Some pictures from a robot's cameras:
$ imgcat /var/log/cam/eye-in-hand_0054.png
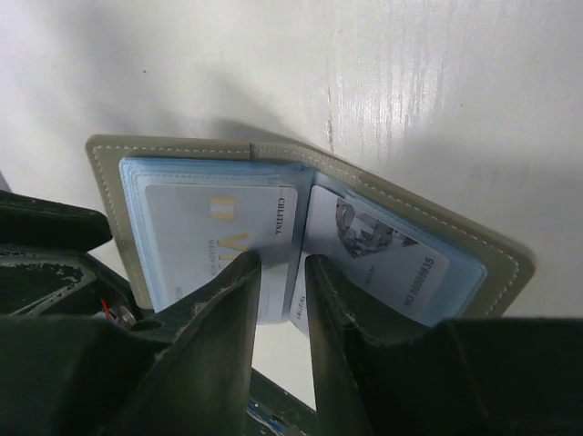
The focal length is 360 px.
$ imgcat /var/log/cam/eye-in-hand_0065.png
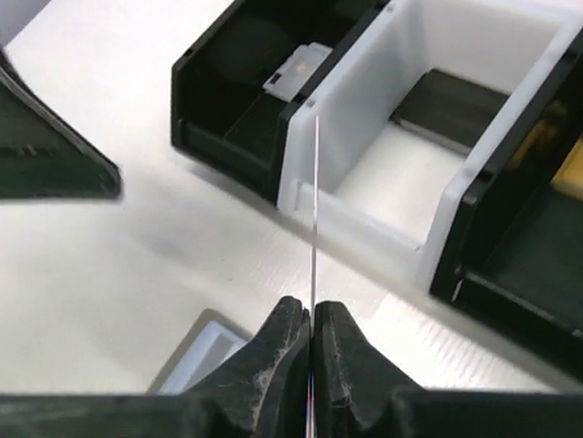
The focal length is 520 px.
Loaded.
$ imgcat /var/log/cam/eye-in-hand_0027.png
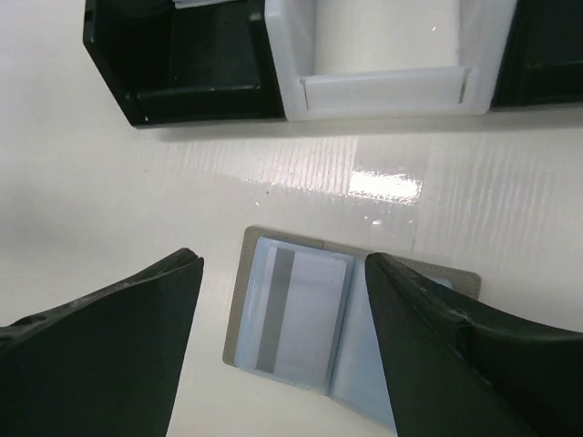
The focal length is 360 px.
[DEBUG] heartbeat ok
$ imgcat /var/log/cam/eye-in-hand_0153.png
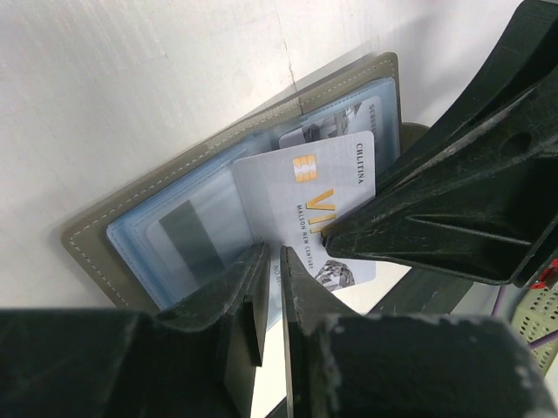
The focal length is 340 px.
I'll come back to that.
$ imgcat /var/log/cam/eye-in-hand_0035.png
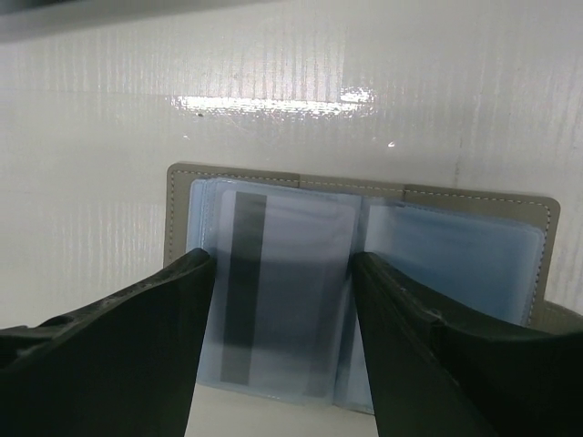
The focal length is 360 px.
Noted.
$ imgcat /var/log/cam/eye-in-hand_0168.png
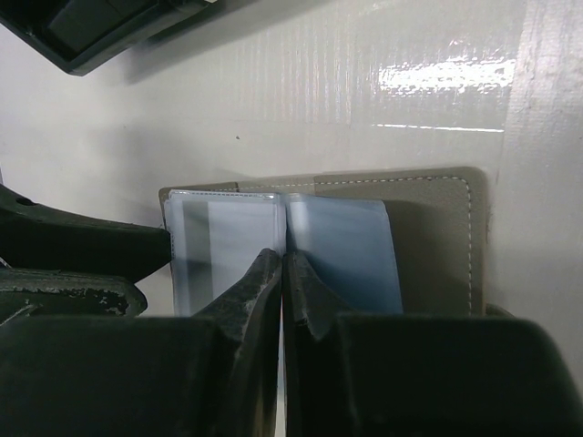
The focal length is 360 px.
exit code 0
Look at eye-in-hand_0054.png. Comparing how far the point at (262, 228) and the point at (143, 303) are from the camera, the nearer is the point at (262, 228).
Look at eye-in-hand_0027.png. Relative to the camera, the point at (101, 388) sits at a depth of 72 mm.
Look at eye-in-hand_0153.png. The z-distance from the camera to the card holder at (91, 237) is 114 mm.
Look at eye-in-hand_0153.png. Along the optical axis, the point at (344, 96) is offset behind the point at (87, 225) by 43 mm.
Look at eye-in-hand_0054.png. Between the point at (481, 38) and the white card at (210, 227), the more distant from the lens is the white card at (210, 227).
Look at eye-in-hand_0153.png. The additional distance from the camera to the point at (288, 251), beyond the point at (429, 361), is 101 mm.
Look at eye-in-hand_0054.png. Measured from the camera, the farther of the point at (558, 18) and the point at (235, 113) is the point at (235, 113).
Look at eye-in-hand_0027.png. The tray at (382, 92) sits 211 mm from the camera.
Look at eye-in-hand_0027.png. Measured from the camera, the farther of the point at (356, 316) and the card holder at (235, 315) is the card holder at (235, 315).
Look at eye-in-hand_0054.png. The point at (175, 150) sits 126 mm from the camera.
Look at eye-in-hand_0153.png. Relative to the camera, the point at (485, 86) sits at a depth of 136 mm.
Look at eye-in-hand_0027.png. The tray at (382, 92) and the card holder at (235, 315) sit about 183 mm from each other.
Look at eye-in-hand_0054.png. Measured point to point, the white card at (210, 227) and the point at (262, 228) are 20 mm apart.
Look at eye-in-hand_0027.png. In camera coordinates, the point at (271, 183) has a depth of 266 mm.
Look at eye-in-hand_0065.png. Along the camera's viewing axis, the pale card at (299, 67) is 449 mm out.
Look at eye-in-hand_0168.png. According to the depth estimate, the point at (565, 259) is 93 mm from the camera.
